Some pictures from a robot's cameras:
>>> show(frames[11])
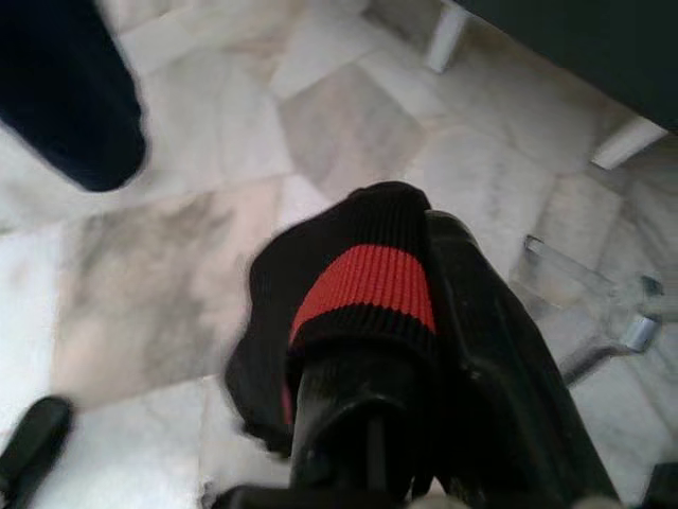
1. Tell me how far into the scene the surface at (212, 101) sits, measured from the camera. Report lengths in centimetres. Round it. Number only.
81
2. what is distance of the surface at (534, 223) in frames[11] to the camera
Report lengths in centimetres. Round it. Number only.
81
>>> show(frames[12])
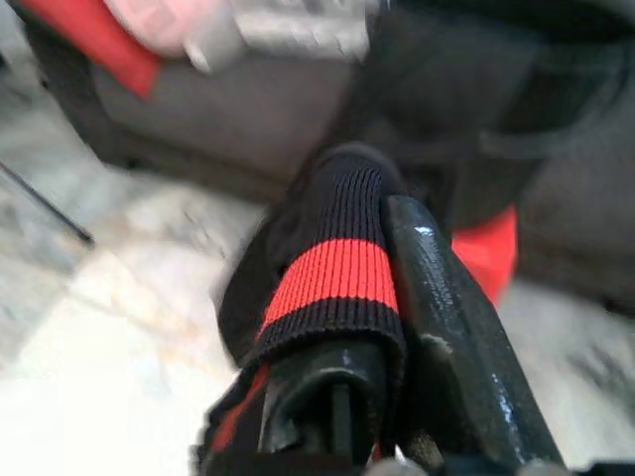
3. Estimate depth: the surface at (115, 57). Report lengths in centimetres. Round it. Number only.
87
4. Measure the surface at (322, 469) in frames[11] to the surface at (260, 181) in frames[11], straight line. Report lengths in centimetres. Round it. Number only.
72
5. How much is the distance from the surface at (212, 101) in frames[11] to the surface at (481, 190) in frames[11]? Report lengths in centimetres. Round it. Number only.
54
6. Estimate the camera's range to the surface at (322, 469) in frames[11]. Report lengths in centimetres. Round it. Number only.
8
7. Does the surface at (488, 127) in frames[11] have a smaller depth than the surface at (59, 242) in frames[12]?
Yes.
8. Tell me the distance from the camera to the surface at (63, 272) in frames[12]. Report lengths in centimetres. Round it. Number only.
100
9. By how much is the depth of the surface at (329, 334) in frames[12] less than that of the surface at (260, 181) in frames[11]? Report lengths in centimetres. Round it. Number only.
69
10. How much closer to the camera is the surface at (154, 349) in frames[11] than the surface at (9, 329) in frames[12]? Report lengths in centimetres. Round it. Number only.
25
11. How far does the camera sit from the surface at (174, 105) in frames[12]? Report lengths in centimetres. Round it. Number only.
93
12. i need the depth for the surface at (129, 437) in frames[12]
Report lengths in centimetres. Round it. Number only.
78
